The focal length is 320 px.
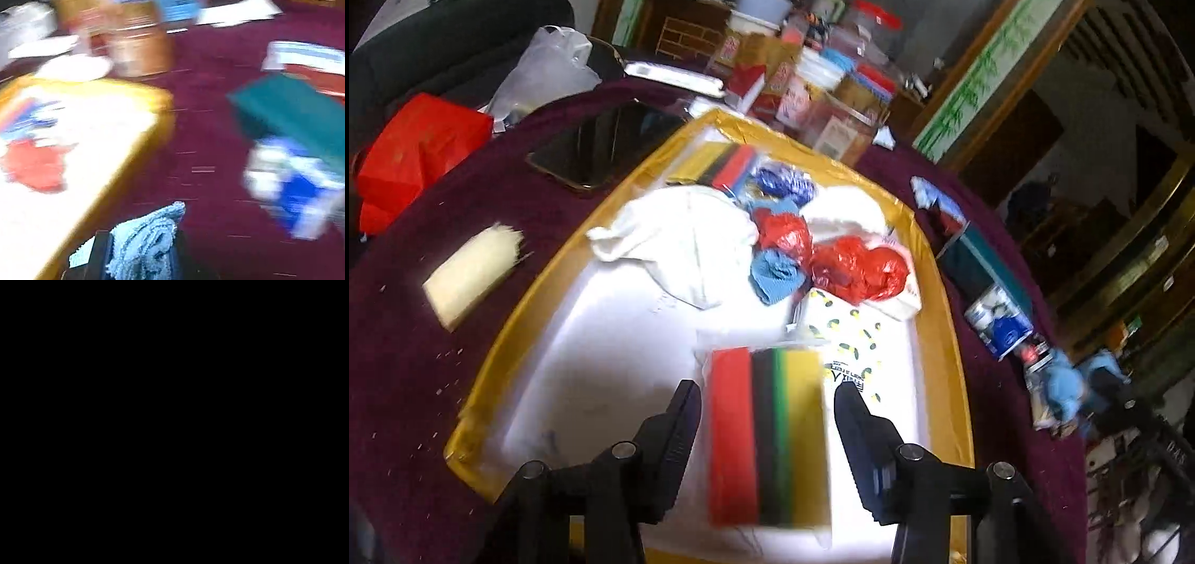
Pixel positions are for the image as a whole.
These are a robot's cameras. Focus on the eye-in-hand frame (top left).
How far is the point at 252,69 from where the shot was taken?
1.435 feet

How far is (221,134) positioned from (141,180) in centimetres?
10.2

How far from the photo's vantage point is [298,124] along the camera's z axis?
27.0cm

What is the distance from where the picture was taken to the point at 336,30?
0.522 metres

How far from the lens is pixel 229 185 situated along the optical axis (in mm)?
295

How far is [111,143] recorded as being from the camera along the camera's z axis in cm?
31.4

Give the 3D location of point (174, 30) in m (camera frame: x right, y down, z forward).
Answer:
(0.005, -0.195, 0.549)

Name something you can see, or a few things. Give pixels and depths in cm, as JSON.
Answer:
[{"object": "blue-white packet", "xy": [293, 191], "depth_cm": 23.7}, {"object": "light blue knitted cloth", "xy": [144, 258], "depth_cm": 10.3}, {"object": "tray", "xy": [136, 144], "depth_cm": 28.5}, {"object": "teal box", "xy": [314, 128], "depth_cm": 26.3}]

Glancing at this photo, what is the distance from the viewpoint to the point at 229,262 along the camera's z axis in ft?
0.777

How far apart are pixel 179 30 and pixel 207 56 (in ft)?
0.368

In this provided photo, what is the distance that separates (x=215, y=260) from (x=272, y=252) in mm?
47

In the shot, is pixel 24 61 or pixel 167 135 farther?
pixel 24 61

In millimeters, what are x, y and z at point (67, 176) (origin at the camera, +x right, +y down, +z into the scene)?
(-96, 33, 284)

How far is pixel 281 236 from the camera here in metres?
0.248

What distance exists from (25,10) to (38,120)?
101.6 centimetres

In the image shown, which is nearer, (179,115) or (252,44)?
(179,115)

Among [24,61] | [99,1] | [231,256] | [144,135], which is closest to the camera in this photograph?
[231,256]

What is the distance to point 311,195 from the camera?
0.739ft
